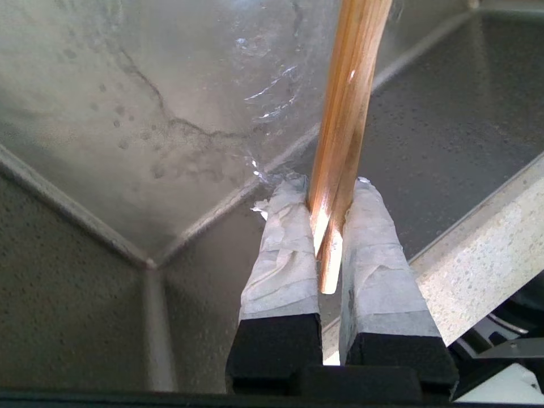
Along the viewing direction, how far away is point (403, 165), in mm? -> Roughly 294mm.
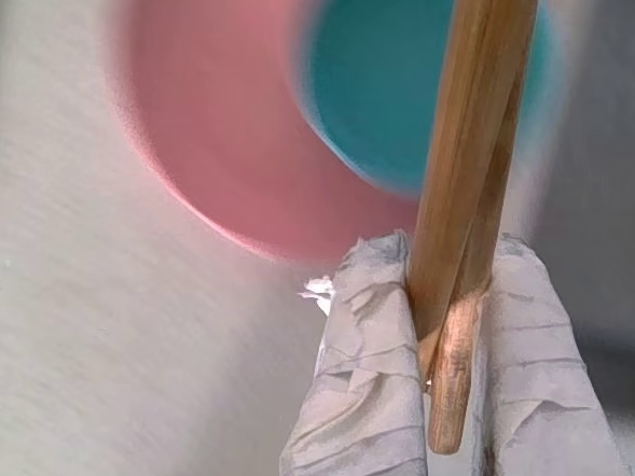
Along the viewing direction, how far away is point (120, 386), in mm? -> Roughly 379mm.
